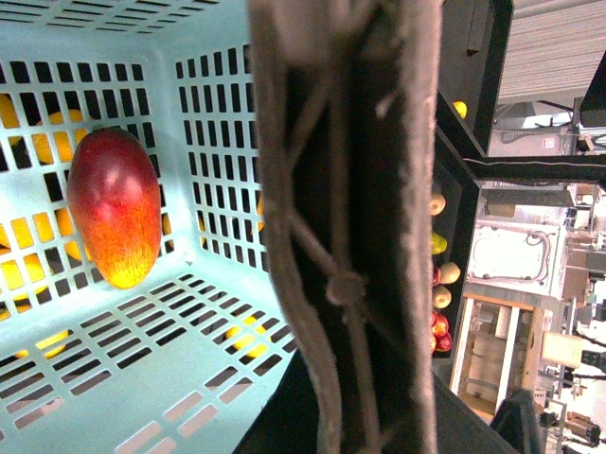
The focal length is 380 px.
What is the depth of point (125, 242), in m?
0.266
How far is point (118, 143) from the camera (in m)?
0.257
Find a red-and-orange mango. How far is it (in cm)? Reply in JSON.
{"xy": [114, 208], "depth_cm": 25.2}
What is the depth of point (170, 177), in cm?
33.1
